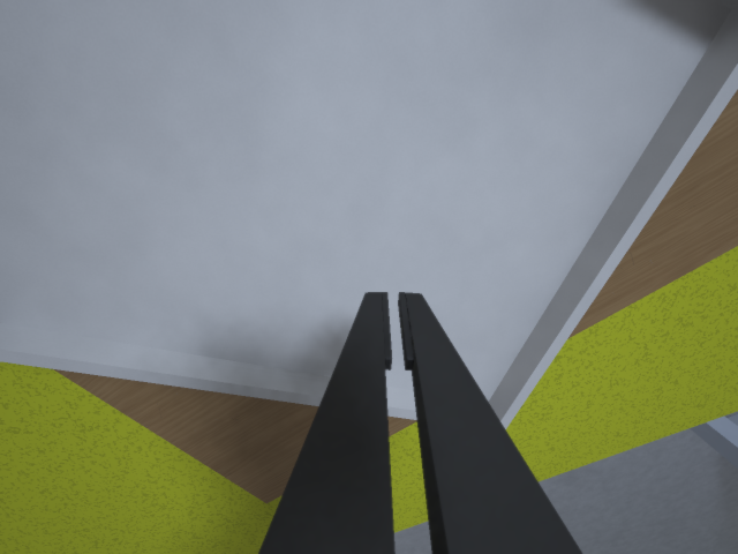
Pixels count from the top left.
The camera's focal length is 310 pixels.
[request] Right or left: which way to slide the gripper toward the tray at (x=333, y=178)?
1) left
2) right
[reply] 1)
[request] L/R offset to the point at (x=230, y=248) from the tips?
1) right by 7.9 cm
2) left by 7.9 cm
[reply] 2)
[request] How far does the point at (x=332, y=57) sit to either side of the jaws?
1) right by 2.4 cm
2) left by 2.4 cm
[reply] 2)
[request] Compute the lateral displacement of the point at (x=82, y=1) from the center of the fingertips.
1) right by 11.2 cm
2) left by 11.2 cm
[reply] 2)
